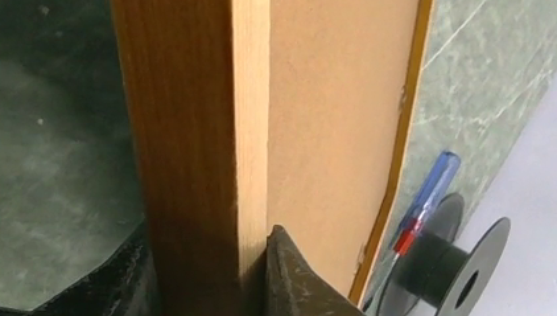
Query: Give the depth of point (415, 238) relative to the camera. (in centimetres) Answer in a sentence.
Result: I'd say 61.0 cm.
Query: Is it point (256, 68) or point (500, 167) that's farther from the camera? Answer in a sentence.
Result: Point (500, 167) lies farther out.
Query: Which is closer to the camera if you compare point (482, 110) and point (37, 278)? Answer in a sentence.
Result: Point (37, 278) is nearer the lens.
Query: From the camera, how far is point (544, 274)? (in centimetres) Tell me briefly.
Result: About 83.6 cm.
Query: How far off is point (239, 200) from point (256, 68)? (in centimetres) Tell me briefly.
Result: 2.4 cm
